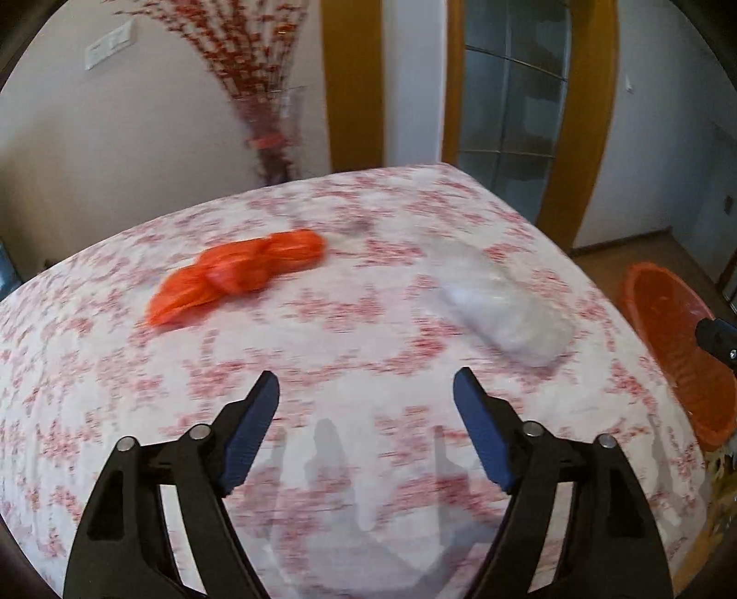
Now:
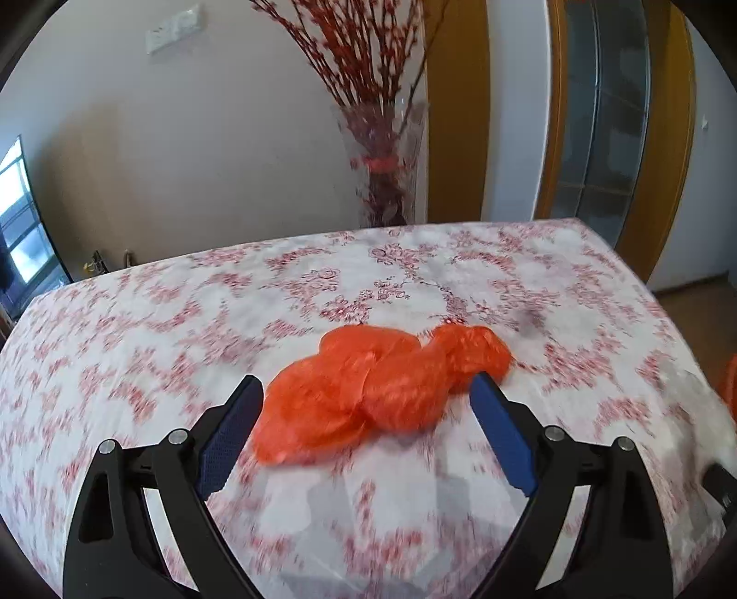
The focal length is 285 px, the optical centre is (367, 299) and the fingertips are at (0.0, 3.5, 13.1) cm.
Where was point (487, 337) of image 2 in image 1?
[307, 235]
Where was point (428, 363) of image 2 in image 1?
[259, 253]
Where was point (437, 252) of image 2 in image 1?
[297, 196]
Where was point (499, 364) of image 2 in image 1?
[314, 251]
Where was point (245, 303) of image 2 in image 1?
[157, 249]
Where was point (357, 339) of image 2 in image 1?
[221, 250]
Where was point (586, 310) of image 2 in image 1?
[421, 217]
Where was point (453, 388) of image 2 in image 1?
[277, 268]
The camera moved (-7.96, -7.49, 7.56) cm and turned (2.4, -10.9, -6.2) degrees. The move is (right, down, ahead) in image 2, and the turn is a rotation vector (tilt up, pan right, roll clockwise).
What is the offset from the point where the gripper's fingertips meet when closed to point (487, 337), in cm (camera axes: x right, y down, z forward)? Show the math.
In image 1: (307, 235)
Lens distortion: too large to triangulate
Depth ≈ 17.4 cm
Right of the camera ≈ 7.9 cm
Down from the camera ≈ 2.5 cm
Offset = (right, down, depth) − fingertips = (7.9, 2.5, 17.4) − (0.0, 3.5, 13.1) = (7.9, -1.0, 4.3) cm
Is that point where the fingertips would close? no
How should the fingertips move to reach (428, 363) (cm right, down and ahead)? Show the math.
In image 1: (259, 253)
Lens distortion: too large to triangulate
Depth ≈ 14.4 cm
Right of the camera ≈ 3.2 cm
Down from the camera ≈ 3.4 cm
Offset = (right, down, depth) − fingertips = (3.2, 3.4, 14.4) − (0.0, 3.5, 13.1) = (3.2, -0.1, 1.3) cm
Is that point where the fingertips would close? maybe
